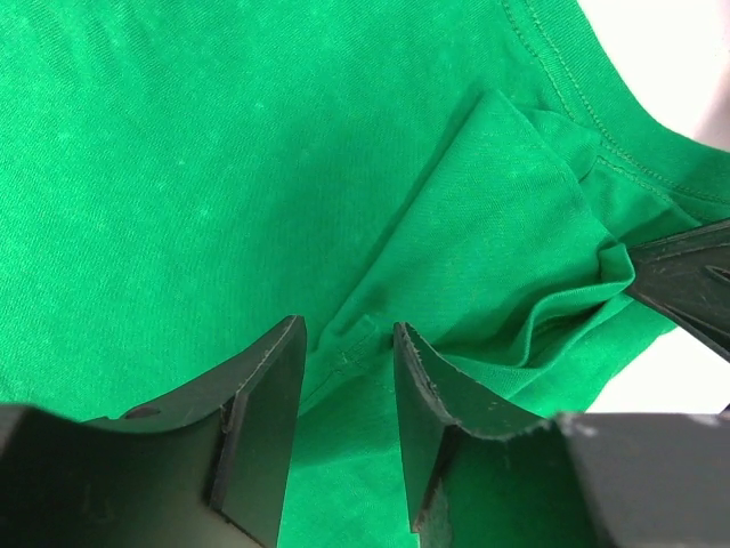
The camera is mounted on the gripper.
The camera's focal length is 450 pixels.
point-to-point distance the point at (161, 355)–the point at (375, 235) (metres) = 0.09
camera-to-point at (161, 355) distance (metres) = 0.16
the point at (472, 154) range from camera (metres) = 0.16
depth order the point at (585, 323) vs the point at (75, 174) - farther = point at (585, 323)
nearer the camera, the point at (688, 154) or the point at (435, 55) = point at (435, 55)
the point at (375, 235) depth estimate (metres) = 0.16
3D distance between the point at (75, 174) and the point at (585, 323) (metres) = 0.19
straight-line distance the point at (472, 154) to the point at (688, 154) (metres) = 0.10
